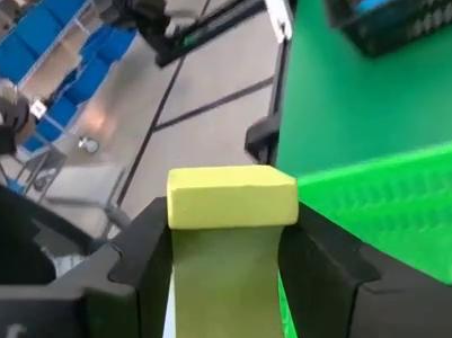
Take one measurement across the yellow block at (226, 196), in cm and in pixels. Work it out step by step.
Real size ~ 3.1 cm
Edges: (168, 199), (296, 194)
Apparent size = sqrt((296 - 168)**2 + (199 - 194)**2) = 128 px
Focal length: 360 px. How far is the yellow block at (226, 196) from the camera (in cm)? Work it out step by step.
Distance = focal length * real size / apparent size = 360 * 3.1 / 128 = 8.7 cm
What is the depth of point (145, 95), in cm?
302.8
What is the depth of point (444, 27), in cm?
28.3
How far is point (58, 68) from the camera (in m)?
3.360
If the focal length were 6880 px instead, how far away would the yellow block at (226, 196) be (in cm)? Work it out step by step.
Distance = focal length * real size / apparent size = 6880 * 3.1 / 128 = 166.6 cm
